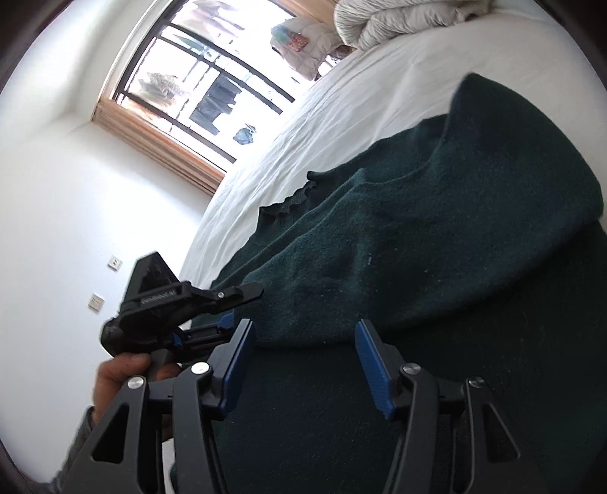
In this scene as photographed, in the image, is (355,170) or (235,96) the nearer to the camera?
(355,170)

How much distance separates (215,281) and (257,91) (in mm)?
2562

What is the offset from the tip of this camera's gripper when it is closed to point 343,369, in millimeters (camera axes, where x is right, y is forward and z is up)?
(24, 7, -30)

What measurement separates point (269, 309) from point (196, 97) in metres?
2.96

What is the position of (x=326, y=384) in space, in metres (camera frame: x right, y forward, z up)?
(0.014, 0.139, -0.078)

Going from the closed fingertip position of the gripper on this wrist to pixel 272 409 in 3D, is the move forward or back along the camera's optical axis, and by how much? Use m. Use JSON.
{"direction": "forward", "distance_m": 0.028}

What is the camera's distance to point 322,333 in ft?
0.51

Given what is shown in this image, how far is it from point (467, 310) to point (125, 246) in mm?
1902

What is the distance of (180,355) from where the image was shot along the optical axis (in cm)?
18.9

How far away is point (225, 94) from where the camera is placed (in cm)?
208.1

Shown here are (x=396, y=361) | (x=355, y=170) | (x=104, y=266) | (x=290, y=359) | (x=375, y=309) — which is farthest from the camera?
(x=104, y=266)

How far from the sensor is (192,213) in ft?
6.78

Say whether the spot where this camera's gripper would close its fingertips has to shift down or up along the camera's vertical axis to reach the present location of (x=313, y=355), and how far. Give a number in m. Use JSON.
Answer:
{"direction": "down", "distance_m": 0.029}

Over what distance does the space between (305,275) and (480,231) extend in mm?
134

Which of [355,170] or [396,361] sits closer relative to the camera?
[396,361]

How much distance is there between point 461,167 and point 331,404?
0.18m

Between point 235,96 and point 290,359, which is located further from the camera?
point 235,96

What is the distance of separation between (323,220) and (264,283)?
85 millimetres

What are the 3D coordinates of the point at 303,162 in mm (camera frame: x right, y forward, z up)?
(-2, 404, 187)

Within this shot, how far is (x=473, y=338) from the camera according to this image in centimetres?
8.8

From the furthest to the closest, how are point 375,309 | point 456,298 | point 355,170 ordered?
point 355,170 → point 375,309 → point 456,298

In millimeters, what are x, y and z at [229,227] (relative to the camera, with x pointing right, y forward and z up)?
(-189, 568, 93)

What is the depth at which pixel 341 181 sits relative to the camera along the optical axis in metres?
0.25

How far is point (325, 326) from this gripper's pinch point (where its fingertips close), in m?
0.03

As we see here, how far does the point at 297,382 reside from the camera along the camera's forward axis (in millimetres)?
156

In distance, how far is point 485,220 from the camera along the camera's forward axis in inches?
4.02

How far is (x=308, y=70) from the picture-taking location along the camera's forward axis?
146.9 cm
